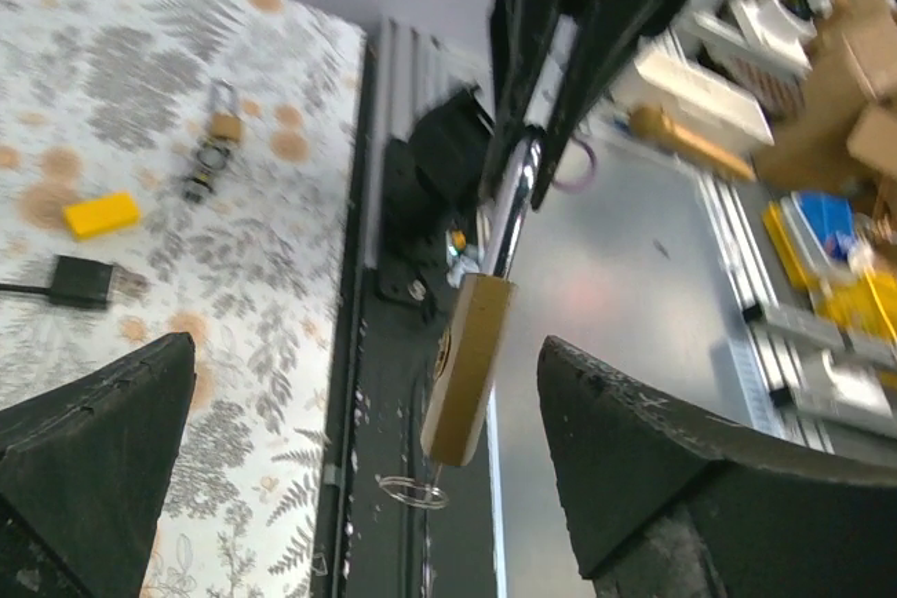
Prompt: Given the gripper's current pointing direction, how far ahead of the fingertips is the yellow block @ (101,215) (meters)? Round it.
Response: 0.24 m

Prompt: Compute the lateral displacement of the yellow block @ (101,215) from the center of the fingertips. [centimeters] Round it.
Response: left: 20 cm

